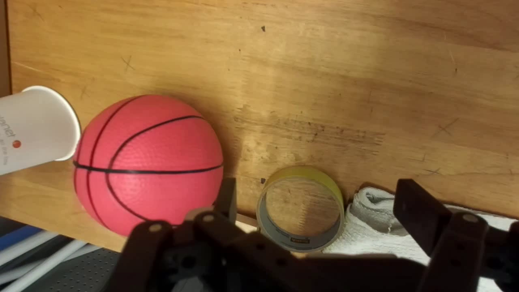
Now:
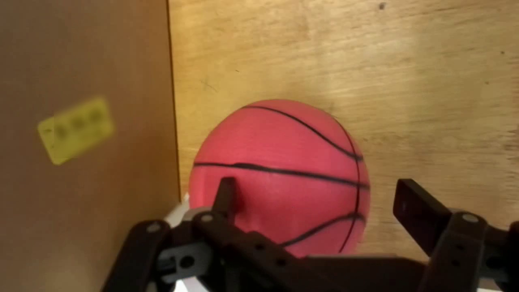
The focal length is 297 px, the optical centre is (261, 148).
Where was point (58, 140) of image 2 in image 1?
out of view
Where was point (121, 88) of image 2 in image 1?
out of view
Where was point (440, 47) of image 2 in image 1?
[196, 29]
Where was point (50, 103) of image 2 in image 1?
out of view
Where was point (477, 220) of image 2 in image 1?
on the gripper
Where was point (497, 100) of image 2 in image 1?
[226, 80]
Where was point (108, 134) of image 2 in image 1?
out of view
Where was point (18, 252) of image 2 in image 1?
out of view
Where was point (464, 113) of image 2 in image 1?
[207, 84]
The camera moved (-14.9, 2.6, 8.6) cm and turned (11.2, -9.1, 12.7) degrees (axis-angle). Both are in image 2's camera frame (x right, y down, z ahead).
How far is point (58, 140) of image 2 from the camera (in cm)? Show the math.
In image 1: out of view, so can't triangulate
Depth ≈ 16.4 cm
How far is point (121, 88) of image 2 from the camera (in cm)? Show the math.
In image 1: out of view, so can't triangulate
Depth ≈ 20.7 cm
